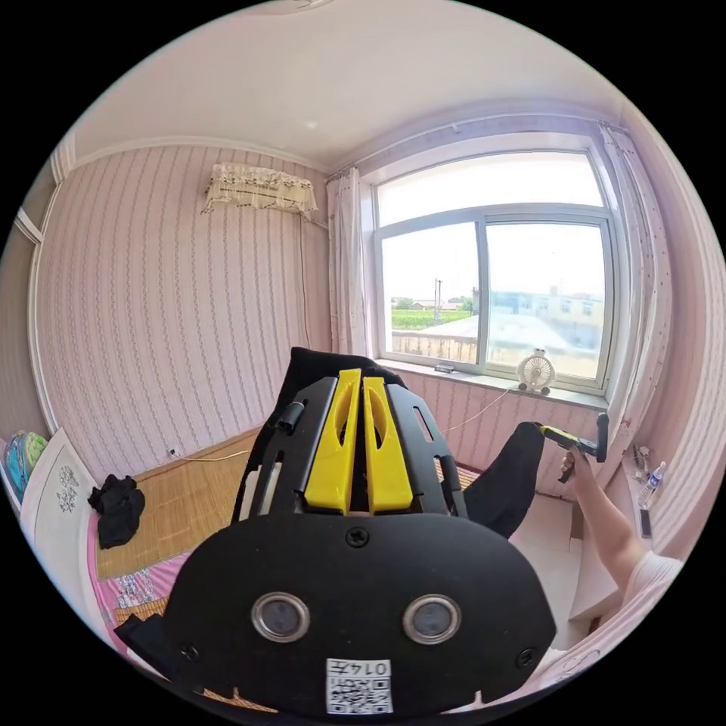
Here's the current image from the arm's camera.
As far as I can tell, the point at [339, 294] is 2.00 metres from the camera.
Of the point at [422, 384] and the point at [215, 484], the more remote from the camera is the point at [422, 384].
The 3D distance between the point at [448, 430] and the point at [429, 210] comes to 1.90 metres.
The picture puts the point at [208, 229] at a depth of 1.06 metres.
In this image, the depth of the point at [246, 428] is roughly 1.82 metres.
